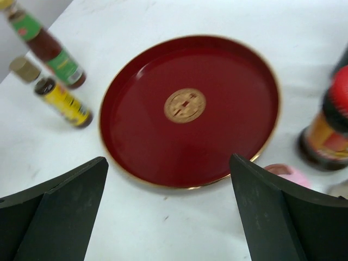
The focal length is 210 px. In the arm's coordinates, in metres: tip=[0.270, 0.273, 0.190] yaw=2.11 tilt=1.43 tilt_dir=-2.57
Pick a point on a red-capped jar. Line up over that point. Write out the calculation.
Red-capped jar: at (331, 130)
Going straight down, the gripper lands at: (201, 209)
Gap right in the picture ~ 0.145 m
Gap up in the picture ~ 0.046 m
Picture right, in the arm's axes = (cos(yaw), sin(yaw)) = (cos(2.11), sin(2.11)) = (-0.513, 0.858)
Picture up, in the arm's axes = (-sin(yaw), cos(yaw)) = (-0.858, -0.513)
Move = gap right * picture right + gap up * picture up = 0.145 * (-0.513, 0.858) + 0.046 * (-0.858, -0.513) = (-0.114, 0.101) m
New position = tip + move = (0.270, 0.273) + (-0.114, 0.101) = (0.156, 0.374) m
Distance to move = sqrt((-0.114)**2 + 0.101**2) = 0.152 m
Already lined up (within 0.02 m)? 0.152 >= 0.02, so no
